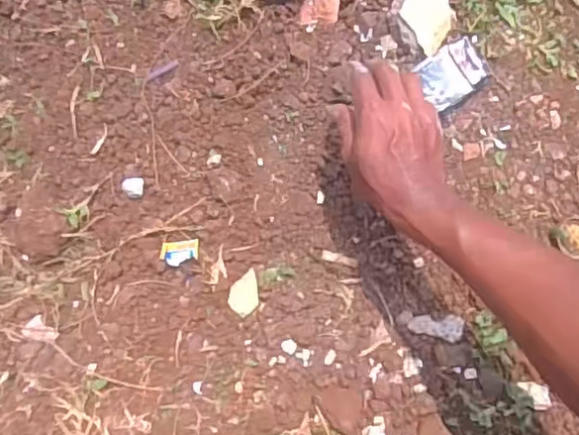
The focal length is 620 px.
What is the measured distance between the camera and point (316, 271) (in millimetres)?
617

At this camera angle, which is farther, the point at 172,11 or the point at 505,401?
the point at 172,11

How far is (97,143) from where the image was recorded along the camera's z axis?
0.643 metres

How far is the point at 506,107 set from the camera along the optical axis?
62.4 cm

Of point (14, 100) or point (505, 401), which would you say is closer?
point (505, 401)

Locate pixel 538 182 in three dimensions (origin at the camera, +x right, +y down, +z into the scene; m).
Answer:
(0.253, -0.035, 0.618)

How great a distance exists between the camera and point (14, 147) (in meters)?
0.647

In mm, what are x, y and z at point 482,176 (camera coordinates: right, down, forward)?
(196, -41, 620)

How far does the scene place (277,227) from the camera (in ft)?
2.058

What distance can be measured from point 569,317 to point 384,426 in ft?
0.861

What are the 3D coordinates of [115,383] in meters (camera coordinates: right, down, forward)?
(-0.163, 0.155, 0.613)

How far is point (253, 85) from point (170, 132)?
0.325ft

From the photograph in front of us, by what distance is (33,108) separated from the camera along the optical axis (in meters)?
0.649

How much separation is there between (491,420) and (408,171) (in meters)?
0.260

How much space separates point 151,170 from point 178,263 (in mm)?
97

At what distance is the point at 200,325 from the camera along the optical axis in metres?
0.618

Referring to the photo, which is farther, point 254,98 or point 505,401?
point 254,98

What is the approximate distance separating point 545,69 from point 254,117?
0.311 m

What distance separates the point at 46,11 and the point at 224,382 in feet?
1.388

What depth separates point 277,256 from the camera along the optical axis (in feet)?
2.041

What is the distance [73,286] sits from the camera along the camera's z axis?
2.068 feet
